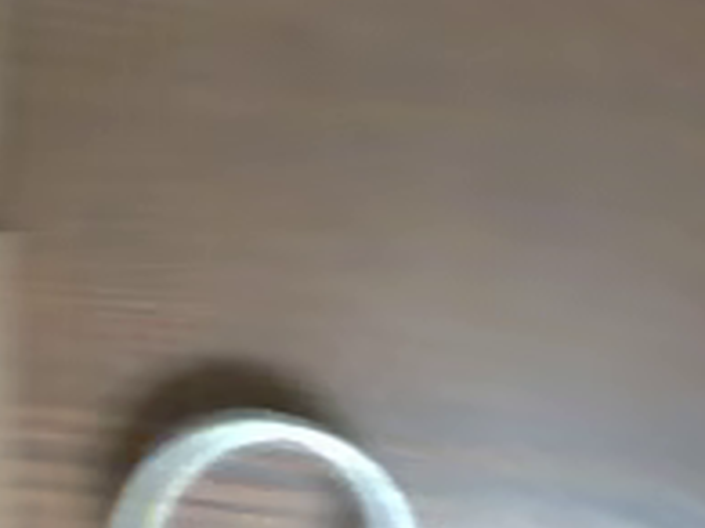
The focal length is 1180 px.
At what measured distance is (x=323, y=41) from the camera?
400 mm

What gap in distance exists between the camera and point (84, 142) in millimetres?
385

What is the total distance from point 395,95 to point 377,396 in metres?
0.103

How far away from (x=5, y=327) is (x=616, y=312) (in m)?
0.210

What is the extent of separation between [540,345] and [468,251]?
4.2cm

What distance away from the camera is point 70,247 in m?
0.385

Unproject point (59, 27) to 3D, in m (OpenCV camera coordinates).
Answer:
(-0.098, -0.079, 0.382)

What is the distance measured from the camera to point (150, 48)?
15.30 inches

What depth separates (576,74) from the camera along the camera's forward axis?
1.371 ft

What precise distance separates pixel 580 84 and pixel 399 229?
0.264 feet

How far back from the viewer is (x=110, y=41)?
1.266 ft

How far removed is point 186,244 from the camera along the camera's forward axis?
0.393 metres

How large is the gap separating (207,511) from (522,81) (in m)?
0.183

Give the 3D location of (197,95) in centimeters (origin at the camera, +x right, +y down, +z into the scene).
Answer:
(-5.3, -5.6, 39.2)

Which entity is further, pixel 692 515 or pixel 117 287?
pixel 692 515

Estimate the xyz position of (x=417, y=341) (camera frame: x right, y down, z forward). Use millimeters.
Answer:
(21, 27, 409)

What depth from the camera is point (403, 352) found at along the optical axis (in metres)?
0.408

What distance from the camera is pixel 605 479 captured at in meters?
0.424

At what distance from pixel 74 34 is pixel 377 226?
12.1cm

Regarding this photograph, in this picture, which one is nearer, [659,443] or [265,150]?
[265,150]
